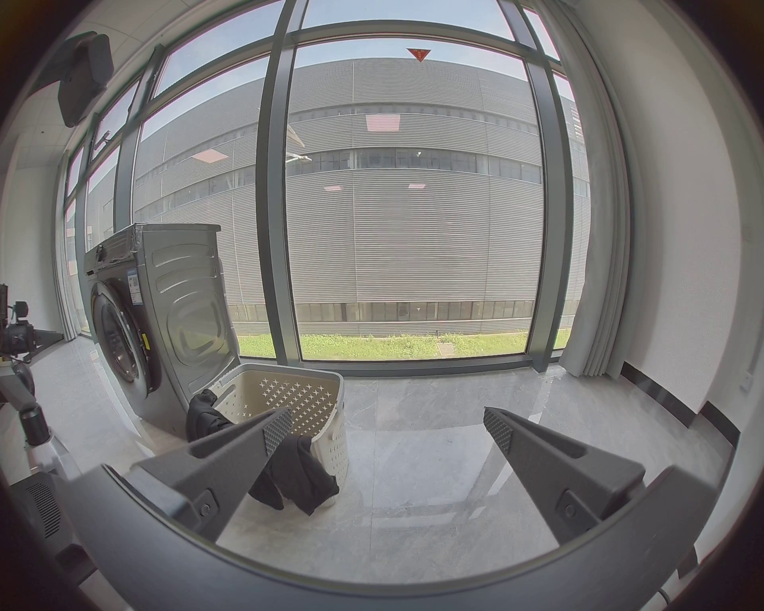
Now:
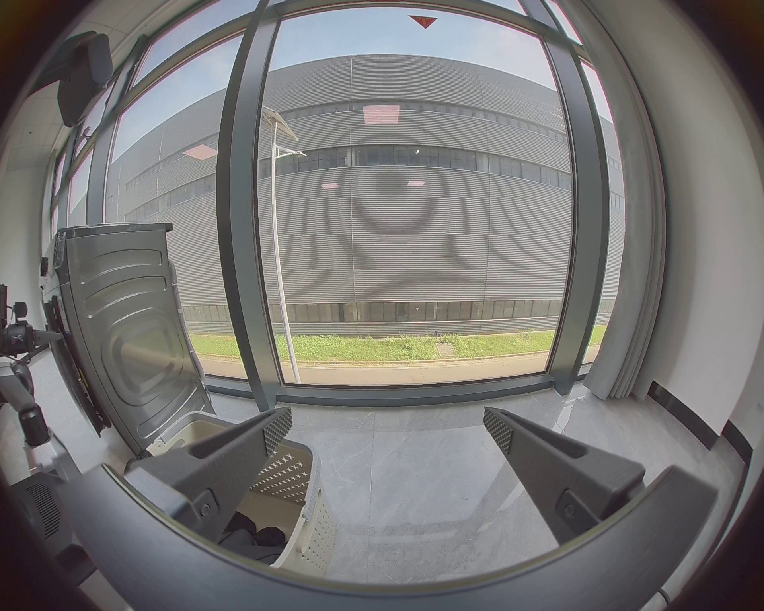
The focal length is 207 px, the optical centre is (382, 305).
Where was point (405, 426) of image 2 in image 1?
[403, 391]
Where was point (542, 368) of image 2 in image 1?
[522, 350]
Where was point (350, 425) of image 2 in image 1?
[358, 390]
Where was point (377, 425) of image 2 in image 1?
[380, 390]
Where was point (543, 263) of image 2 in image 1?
[516, 260]
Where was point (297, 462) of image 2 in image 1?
[325, 393]
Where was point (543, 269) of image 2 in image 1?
[516, 264]
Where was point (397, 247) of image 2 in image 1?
[395, 248]
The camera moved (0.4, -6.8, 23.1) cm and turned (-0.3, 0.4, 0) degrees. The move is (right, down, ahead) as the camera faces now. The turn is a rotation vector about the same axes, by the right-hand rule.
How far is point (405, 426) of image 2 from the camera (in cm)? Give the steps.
Same point in image 1: (403, 391)
Lens distortion: too large to triangulate
Depth by eye ≈ 77.0 cm
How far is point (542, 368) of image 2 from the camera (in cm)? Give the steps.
Same point in image 1: (522, 350)
Lens distortion: too large to triangulate
Depth by eye ≈ 95.5 cm
